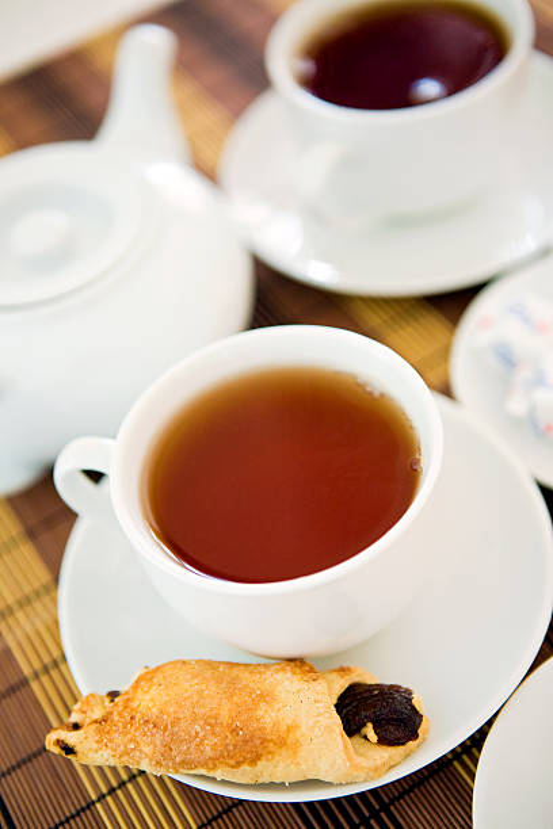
How long is the golden brown crust located at (228, 725) from one end to the other? Answer in a sentence.
In the real world, the longest dimension of the golden brown crust located at (228, 725) is about 10.0 cm.
How wide is the cup rim located at (283, 585), for grasping purposes? Answer in a sentence.
Side to side, the width of the cup rim located at (283, 585) is about 9.1 cm.
I want to know how far the dark tea in cup located at (279, 473) is from the camera. Answer in a sentence.
The camera is separated from the dark tea in cup located at (279, 473) by 40.7 cm.
I'm wondering whether the dark tea in cup located at (279, 473) is less wide than 20 cm. Answer yes or no.
Yes.
How wide is the golden brown crust located at (228, 725), so I know how far to open the claw? Answer in a sentence.
In reality, the golden brown crust located at (228, 725) is 3.1 cm wide.
